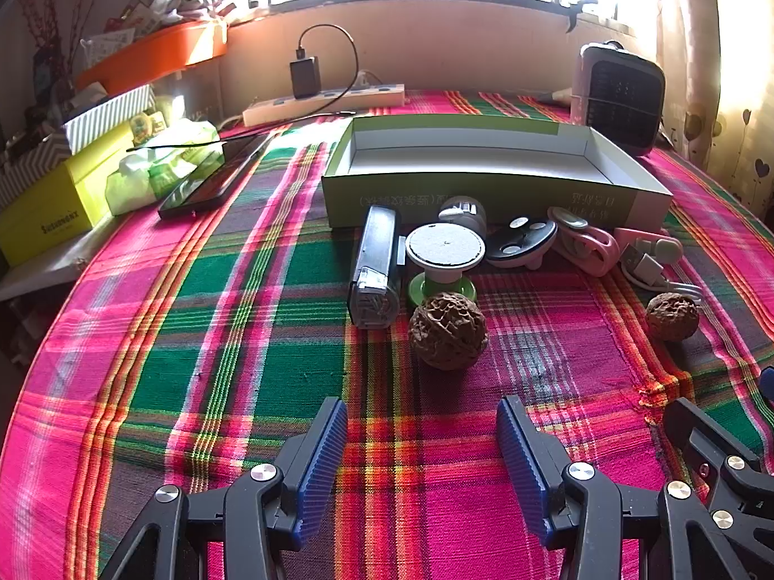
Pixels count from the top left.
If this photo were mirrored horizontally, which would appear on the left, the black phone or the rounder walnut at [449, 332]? the rounder walnut
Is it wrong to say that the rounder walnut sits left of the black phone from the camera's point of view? yes
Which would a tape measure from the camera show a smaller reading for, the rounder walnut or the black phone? the rounder walnut
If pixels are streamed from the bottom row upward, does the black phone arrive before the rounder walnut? no
